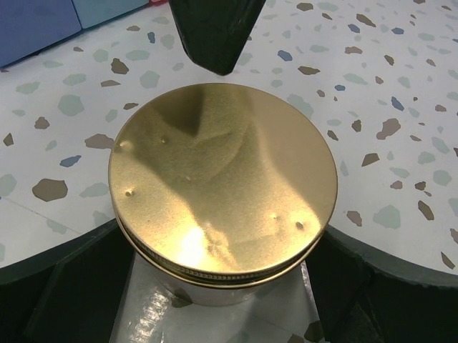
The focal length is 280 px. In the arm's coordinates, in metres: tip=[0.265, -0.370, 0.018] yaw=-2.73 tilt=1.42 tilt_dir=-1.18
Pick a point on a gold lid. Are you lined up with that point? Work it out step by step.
Gold lid: pixel (222, 179)
Spot straight below the gripper: (218, 219)
Error right in the image ≈ -0.001 m
Error up in the image ≈ -0.009 m (measured in the arm's xy plane; from this camera angle, the point appears above the landing spot)
Image right, in the arm's axes = (cos(yaw), sin(yaw)) = (cos(-2.73), sin(-2.73)) = (-0.916, -0.400)
Image up, in the arm's axes = (-sin(yaw), cos(yaw)) = (0.400, -0.916)
Move = error right × image right + error up × image up = -0.001 × (-0.916, -0.400) + (-0.009) × (0.400, -0.916) = (-0.003, 0.009) m
New position = tip + move = (0.265, -0.370) + (-0.003, 0.009) = (0.262, -0.361) m
Length of the move = √((-0.003)² + 0.009²) = 0.009 m
Lined up (within 0.02 m)? 0.009 < 0.02, so yes
